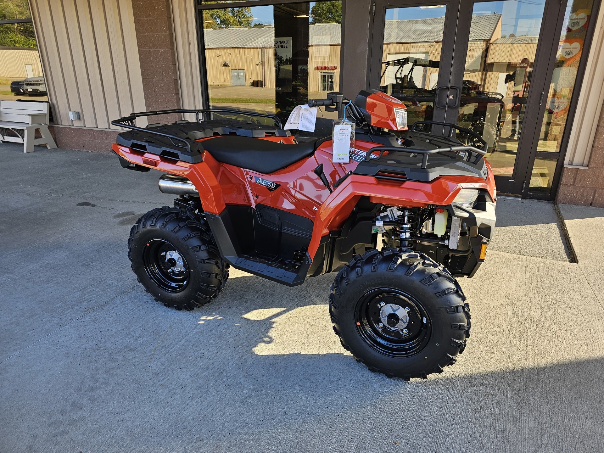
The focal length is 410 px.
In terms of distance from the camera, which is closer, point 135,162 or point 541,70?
point 135,162

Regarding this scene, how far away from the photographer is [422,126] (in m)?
4.85

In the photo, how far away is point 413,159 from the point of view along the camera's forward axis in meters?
2.14

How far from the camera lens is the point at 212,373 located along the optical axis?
2.28 m

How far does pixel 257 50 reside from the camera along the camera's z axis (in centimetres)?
664

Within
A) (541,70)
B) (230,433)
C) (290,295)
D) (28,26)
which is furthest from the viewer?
(28,26)

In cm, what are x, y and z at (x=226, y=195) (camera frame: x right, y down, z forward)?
(-50, -21, 273)

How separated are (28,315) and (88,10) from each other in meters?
6.93

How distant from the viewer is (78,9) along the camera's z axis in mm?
7637

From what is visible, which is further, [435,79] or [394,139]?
[435,79]

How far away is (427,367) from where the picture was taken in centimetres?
210

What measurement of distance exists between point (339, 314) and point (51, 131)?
8820 mm

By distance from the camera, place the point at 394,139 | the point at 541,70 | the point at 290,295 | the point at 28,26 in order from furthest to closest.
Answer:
the point at 28,26 → the point at 541,70 → the point at 290,295 → the point at 394,139

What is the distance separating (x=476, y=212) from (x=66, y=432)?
2200mm

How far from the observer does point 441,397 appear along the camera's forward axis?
210 centimetres

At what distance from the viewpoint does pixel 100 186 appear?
19.3ft

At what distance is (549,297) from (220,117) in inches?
244

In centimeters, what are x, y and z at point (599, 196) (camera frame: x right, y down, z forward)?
(359, -36, 496)

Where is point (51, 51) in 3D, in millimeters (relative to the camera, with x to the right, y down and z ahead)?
(-5005, -3503, 8211)

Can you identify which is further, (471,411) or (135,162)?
(135,162)

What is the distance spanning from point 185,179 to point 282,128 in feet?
3.52

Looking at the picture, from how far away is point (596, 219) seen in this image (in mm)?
4582

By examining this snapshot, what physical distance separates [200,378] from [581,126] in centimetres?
511
